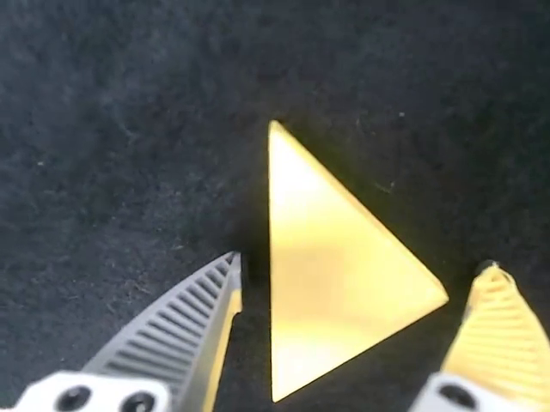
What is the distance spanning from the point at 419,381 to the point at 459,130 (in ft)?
0.300

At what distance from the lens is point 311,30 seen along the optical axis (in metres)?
0.080

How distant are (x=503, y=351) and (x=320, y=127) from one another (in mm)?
63

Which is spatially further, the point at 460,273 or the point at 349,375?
the point at 349,375

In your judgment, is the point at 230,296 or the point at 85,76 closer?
the point at 85,76

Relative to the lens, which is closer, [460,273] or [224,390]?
[460,273]

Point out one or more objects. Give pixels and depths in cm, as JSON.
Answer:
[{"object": "yellow triangle", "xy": [326, 283], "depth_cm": 10.7}]

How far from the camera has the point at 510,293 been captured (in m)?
0.098

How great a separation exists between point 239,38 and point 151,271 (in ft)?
0.227

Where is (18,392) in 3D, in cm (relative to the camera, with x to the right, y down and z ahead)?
(-9.2, 7.2, 14.5)

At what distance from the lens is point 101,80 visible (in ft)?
0.283

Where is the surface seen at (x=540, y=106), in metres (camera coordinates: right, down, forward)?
(0.061, -0.021, 0.087)

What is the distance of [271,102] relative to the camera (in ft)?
0.287

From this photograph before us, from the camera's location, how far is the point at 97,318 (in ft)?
0.410

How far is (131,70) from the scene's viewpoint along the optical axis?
8.5cm

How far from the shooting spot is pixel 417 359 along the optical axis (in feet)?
0.427

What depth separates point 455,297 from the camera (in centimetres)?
11.5

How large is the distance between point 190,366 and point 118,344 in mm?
18
